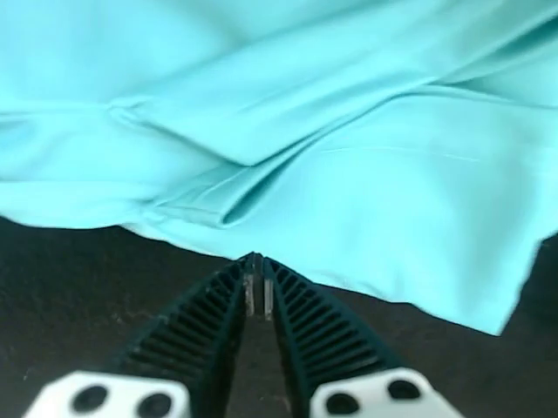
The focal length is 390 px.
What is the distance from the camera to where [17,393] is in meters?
0.227

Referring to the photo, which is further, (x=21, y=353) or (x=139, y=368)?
(x=21, y=353)

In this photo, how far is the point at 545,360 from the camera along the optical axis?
0.205 m

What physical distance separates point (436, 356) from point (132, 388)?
176 mm

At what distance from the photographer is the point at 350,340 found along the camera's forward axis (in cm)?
9.1

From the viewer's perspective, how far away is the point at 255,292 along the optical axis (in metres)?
0.121

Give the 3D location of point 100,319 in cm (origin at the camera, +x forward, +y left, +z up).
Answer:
(19.8, 8.7, -5.8)

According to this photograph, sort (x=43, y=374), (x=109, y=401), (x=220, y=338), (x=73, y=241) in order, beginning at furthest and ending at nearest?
(x=43, y=374)
(x=73, y=241)
(x=220, y=338)
(x=109, y=401)

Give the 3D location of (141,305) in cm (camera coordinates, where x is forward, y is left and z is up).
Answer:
(19.3, 6.5, -5.0)

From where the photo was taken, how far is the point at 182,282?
186mm

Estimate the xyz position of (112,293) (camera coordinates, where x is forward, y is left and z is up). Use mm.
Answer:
(191, 78, -44)

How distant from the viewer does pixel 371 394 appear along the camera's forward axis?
0.075 meters

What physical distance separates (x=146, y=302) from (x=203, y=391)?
0.406ft

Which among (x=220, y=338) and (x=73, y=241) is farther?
(x=73, y=241)

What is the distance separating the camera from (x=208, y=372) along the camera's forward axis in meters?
0.083

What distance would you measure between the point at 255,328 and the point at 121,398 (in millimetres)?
128

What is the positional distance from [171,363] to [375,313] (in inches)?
5.13

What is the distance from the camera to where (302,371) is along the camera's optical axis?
0.083m

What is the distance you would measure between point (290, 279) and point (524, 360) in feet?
0.540

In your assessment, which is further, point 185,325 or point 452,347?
point 452,347

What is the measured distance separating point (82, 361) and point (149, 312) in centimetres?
5.5

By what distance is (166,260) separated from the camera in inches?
7.13

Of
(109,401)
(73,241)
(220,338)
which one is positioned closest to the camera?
(109,401)
